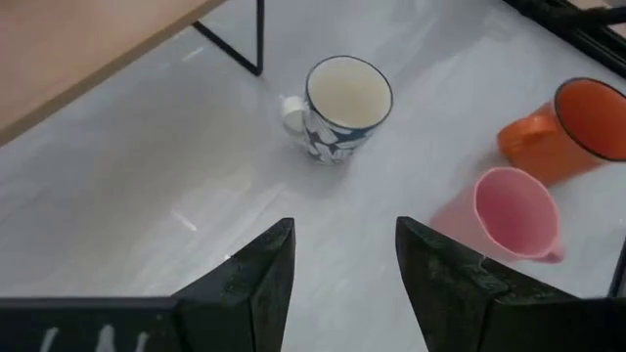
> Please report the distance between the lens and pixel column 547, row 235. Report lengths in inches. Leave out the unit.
11.8
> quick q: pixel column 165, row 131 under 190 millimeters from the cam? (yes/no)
no
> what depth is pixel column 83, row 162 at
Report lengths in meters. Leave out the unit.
0.338
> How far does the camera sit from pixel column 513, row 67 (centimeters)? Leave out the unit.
50.5
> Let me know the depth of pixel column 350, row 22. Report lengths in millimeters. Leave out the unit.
479
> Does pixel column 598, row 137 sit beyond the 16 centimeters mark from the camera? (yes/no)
yes
